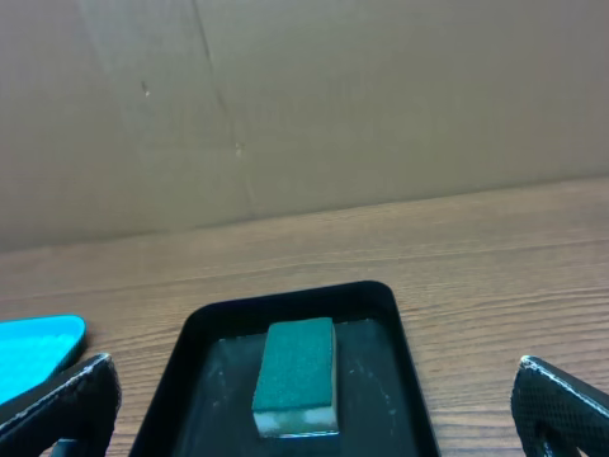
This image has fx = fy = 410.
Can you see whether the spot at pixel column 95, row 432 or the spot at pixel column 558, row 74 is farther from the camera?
The spot at pixel column 558, row 74.
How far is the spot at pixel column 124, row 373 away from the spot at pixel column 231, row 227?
11.9 inches.
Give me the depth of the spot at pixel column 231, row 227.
25.7 inches.
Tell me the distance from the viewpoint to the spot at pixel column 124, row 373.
15.3 inches.
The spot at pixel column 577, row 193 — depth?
21.2 inches.
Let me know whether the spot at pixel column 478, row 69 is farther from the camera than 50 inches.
No.
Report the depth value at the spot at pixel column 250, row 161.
24.0 inches.
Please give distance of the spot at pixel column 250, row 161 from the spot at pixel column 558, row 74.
16.9 inches.
